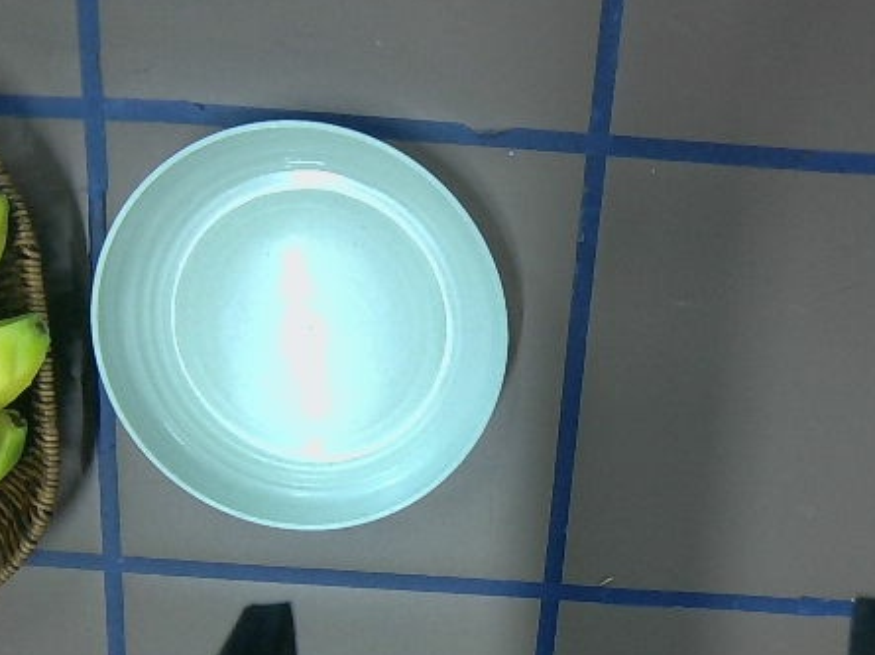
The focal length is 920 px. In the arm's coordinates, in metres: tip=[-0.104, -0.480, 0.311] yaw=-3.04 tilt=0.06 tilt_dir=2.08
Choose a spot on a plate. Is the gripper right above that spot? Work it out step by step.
Plate: at (299, 309)
Spot straight below the gripper: (527, 313)
Gap right in the image ≈ -0.112 m
Gap up in the image ≈ 0.005 m
Image right, in the arm's axes = (cos(yaw), sin(yaw)) = (cos(-3.04), sin(-3.04)) = (-0.995, -0.101)
Image up, in the arm's axes = (-sin(yaw), cos(yaw)) = (0.101, -0.995)
Move = gap right * image right + gap up * image up = -0.112 * (-0.995, -0.101) + 0.005 * (0.101, -0.995) = (0.112, 0.006) m
Goal = tip + move = (-0.104, -0.480) + (0.112, 0.006) = (0.008, -0.474) m
Length of the move = sqrt(0.112^2 + 0.006^2) = 0.112 m
Lined up (within 0.02 m)? 0.112 >= 0.02, so no
